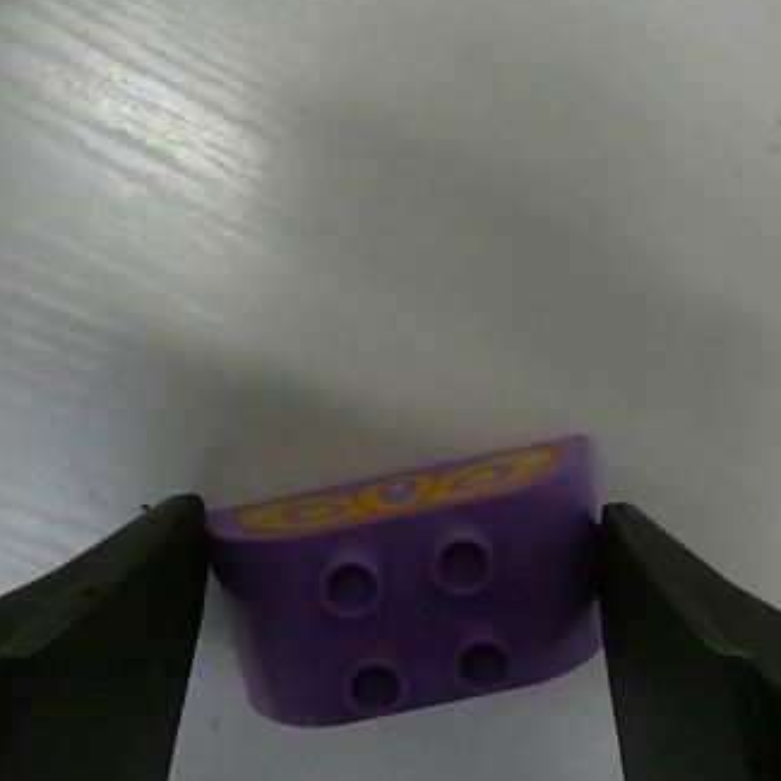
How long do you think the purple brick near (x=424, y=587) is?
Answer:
Probably 5.4 cm.
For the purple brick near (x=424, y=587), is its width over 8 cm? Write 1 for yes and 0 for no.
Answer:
0
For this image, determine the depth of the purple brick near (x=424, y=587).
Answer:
Looks like 13.4 cm.
